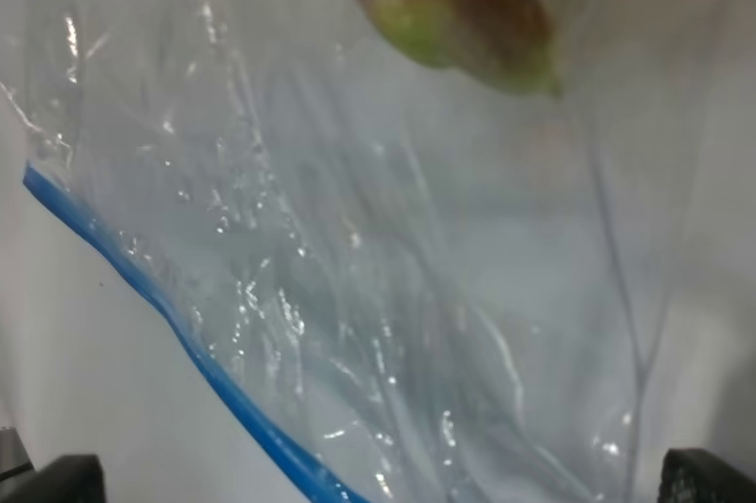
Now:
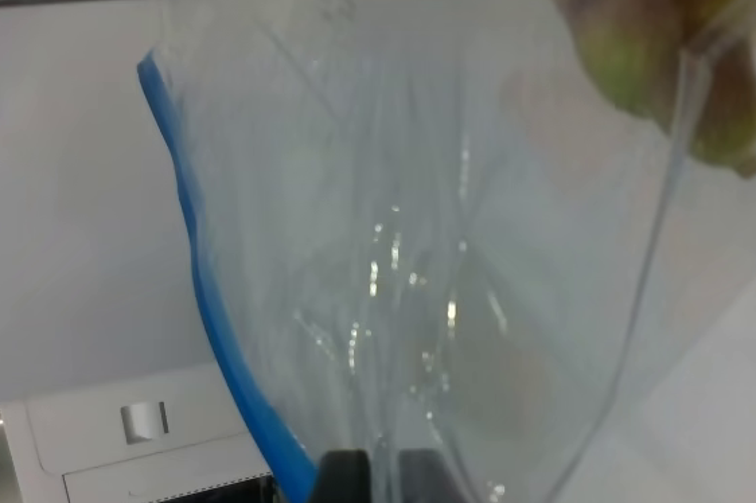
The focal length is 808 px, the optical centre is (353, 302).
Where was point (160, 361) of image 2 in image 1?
out of view
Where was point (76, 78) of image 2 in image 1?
out of view
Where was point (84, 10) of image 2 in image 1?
out of view
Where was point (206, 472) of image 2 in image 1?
out of view
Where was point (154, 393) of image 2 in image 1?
out of view
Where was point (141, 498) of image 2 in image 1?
out of view
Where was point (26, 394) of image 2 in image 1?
out of view
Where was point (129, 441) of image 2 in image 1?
out of view
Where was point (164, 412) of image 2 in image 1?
out of view
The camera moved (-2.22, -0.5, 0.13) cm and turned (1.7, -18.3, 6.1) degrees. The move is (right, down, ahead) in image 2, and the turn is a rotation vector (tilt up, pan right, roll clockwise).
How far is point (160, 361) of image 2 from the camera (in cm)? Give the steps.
Match in image 1: out of view, so can't triangulate
Depth by eye ≈ 81.1 cm
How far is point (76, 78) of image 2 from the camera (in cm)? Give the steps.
Match in image 1: out of view, so can't triangulate
Depth by eye ≈ 62.0 cm
